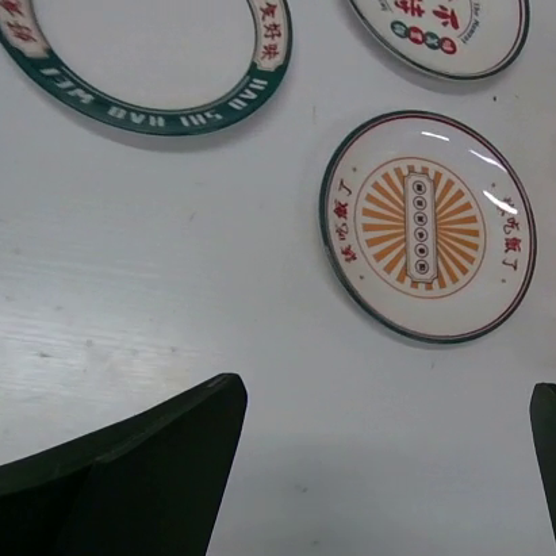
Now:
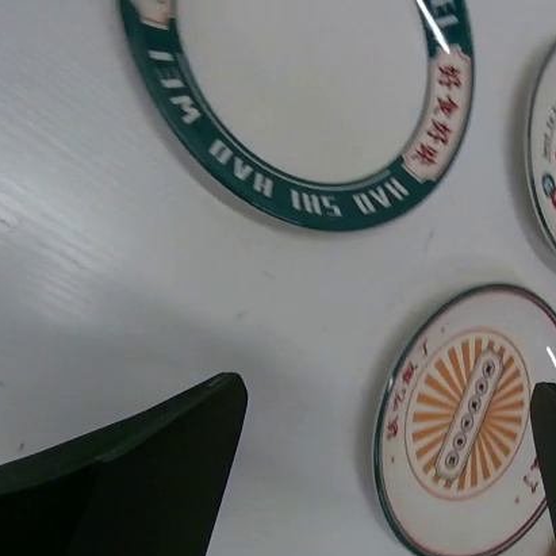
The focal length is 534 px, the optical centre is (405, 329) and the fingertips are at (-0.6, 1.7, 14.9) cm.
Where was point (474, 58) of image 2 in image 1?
out of view
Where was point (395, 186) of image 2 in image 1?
[257, 82]
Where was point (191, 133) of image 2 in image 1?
[90, 107]
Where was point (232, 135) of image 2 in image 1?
[121, 101]
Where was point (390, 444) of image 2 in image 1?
[352, 266]
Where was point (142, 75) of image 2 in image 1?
[42, 84]
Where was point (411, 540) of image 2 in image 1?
[415, 332]
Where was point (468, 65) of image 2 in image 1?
out of view
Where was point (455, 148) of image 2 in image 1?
[288, 34]
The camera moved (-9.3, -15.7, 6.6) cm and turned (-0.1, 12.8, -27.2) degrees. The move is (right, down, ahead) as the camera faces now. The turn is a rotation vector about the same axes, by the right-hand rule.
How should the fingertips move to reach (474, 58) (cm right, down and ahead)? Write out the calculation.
Same point in image 1: out of view, so can't triangulate
Depth ≈ 33.4 cm
Right of the camera ≈ 4.3 cm
Down from the camera ≈ -17.1 cm
Offset = (right, down, depth) - fingertips = (4.3, -17.1, 33.4) - (-0.6, 1.7, 14.9) = (4.9, -18.8, 18.5) cm
Between the fingers? no
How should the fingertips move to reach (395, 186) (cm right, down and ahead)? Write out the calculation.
Same point in image 1: (257, 82)
Lens distortion: small
With the camera's turn undone = (257, 82) rotated by (0.1, -12.8, 27.2) degrees = (267, -7)
Shift in y = -7 - 186 = -193 px
Pixels from centre = -7 - 329 = -336 px
Depth = (focal length * move down - pixels from centre * move ahead) / shift = (534 * (-15.7) - (-336) * 6.6) / (-193) = (-8383.8 - (-2217.6)) / (-193) = -6166.2 / (-193) = 31.9 cm
Right of the camera = (x - centre x) * depth / focal length = (395 - 405) * 31.9 / 534 = -0.6 cm
Down from the camera = (y - centre y) * depth / focal length = (186 - 329) * 31.9 / 534 = -8.5 cm
Offset = (right, down, depth) - fingertips = (-0.6, -8.5, 31.9) - (-0.6, 1.7, 14.9) = (0.0, -10.2, 17.0) cm
Between the fingers? no
